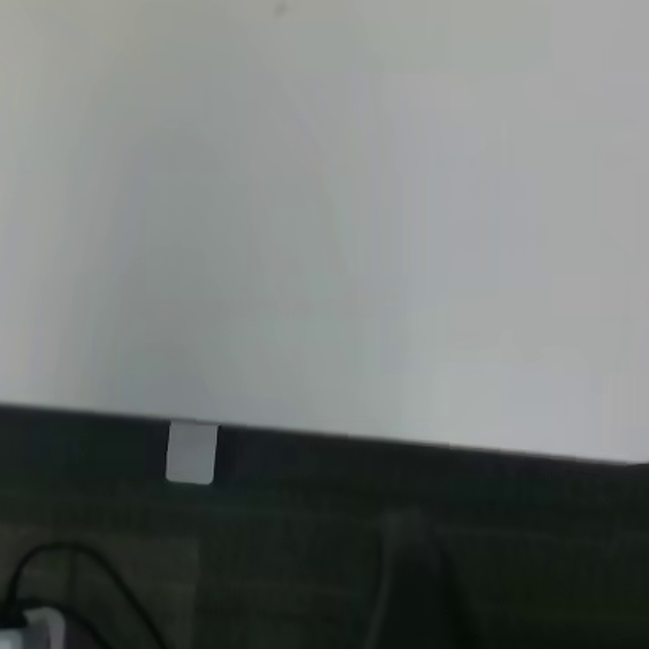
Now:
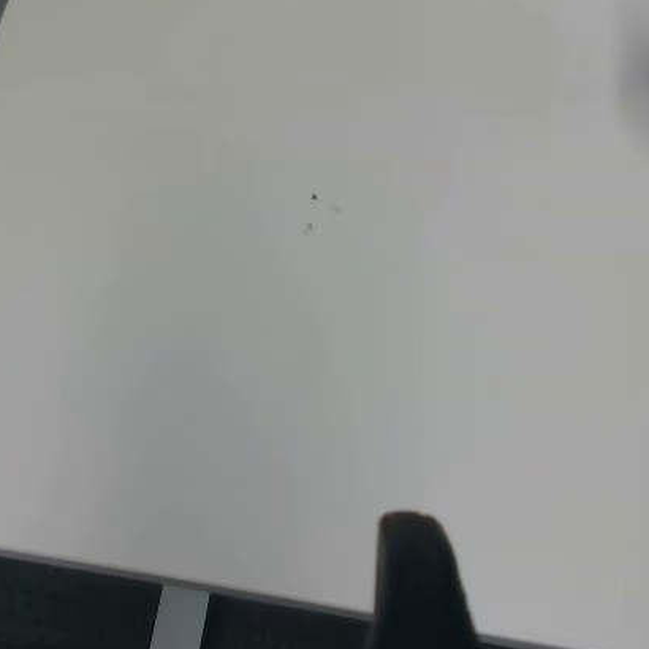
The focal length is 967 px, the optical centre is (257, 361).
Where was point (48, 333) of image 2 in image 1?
[3, 161]
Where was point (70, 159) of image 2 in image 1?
out of view
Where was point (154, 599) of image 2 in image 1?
hidden
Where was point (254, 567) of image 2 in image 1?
[249, 402]
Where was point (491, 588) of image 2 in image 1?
[495, 404]
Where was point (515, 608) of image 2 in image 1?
[520, 423]
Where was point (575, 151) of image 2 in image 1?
out of view
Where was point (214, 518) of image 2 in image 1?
[204, 354]
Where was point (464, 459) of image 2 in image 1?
[466, 269]
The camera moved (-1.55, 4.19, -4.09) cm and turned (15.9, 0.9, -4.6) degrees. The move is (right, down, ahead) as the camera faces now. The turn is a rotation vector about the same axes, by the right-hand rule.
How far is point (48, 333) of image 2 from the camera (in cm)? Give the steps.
Match in image 1: (3, 161)
Lens distortion: small
Without the rotation = (3, 161) rotated by (-15.9, -0.9, 4.6) degrees = (-2, 412)
Parallax in y = 412 − 333 = 79 px
Pixels from centre = 412 − 361 = 51 px
Depth = (focal length × move down − pixels from centre × move ahead) ÷ parallax = (967 × 4.19 − 51 × (-4.09)) ÷ 79 = (4051.73 − (-208.59)) ÷ 79 = 4260.32 ÷ 79 = 53.9 cm
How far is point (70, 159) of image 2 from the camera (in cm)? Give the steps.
Match in image 1: out of view, so can't triangulate
Depth ≈ 58.6 cm
